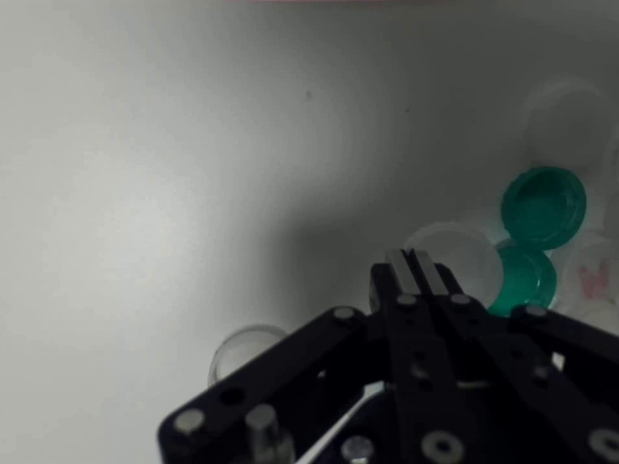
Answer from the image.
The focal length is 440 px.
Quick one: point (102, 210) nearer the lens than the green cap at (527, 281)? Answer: Yep.
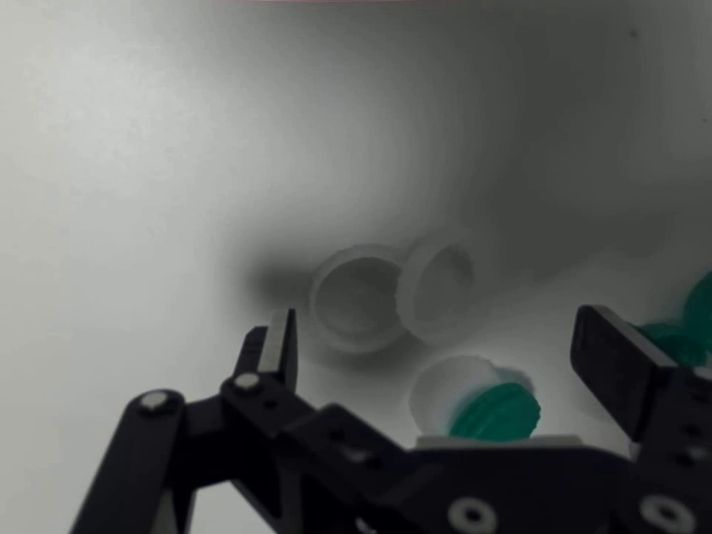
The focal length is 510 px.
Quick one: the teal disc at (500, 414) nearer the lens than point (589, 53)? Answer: Nope.
